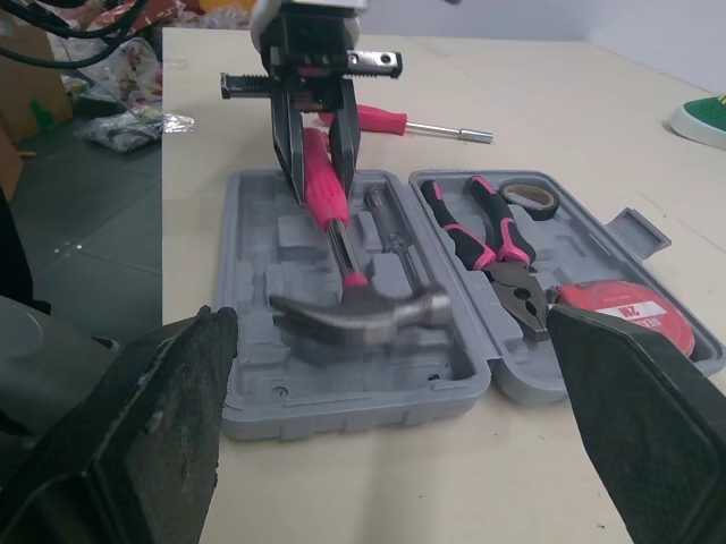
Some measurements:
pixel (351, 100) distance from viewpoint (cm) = 25.8
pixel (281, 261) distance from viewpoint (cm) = 25.1
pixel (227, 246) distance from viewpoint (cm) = 24.3
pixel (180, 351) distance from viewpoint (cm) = 7.0
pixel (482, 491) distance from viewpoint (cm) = 17.4
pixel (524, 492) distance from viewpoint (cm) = 17.5
